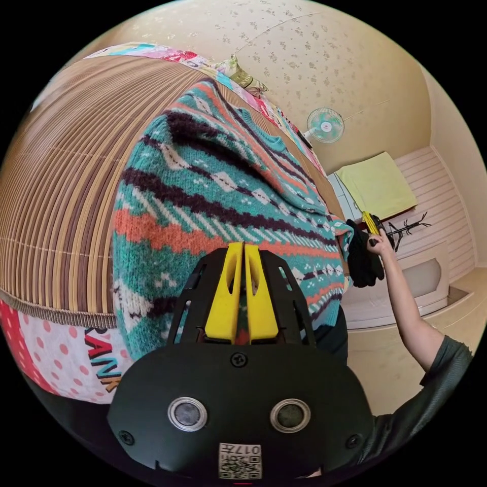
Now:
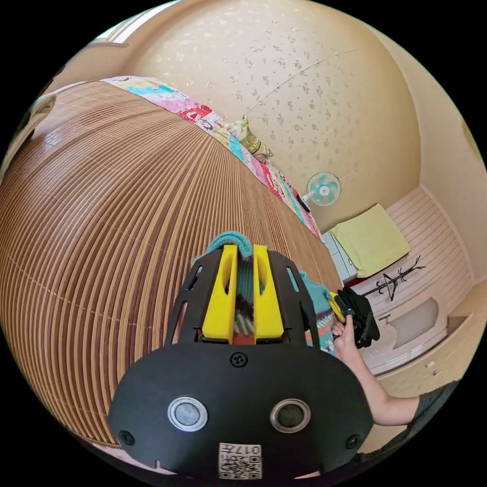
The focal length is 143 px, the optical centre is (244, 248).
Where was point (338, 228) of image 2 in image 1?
[343, 171]
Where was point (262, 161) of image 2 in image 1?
[256, 95]
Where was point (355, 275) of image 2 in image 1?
[360, 219]
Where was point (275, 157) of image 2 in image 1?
[270, 92]
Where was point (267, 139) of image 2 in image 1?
[260, 76]
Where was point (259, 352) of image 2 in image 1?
on the gripper
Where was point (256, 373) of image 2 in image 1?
on the gripper
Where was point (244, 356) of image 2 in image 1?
on the gripper
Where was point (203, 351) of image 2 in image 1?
on the gripper
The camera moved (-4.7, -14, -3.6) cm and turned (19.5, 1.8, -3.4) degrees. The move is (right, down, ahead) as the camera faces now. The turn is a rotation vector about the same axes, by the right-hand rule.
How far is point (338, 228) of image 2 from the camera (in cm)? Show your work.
Same point in image 1: (343, 171)
Lens distortion: too large to triangulate
Depth by eye ≈ 246.6 cm
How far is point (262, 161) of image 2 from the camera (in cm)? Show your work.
Same point in image 1: (256, 95)
Lens distortion: too large to triangulate
Depth by eye ≈ 133.7 cm
